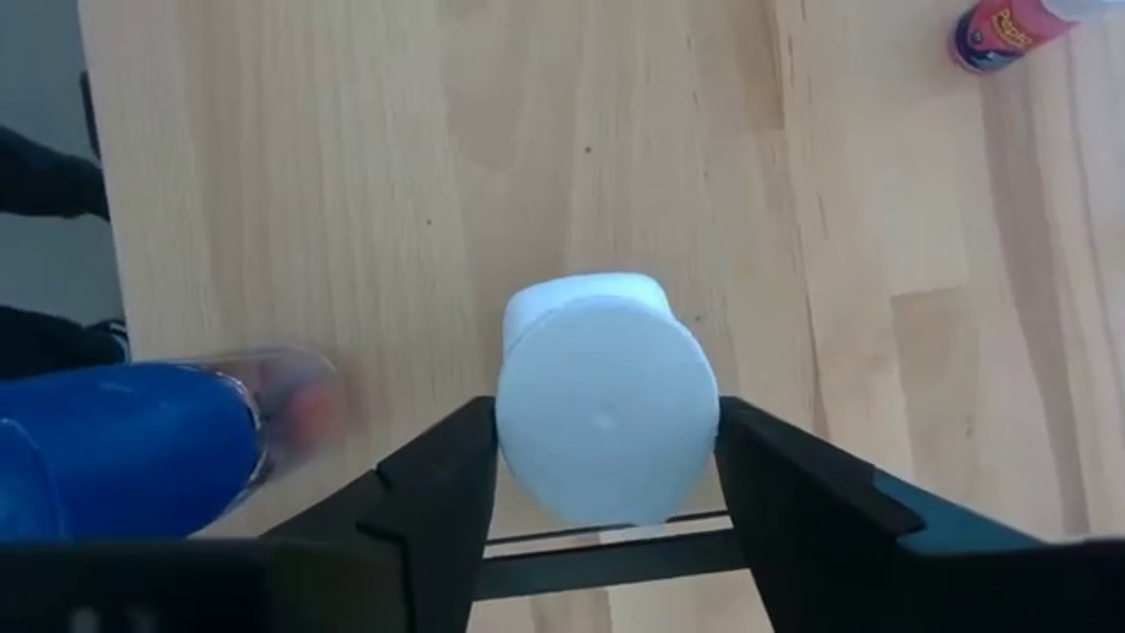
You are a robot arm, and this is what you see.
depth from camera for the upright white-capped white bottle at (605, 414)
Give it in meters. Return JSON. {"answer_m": 0.097}
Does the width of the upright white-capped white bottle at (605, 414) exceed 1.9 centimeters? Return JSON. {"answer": true}
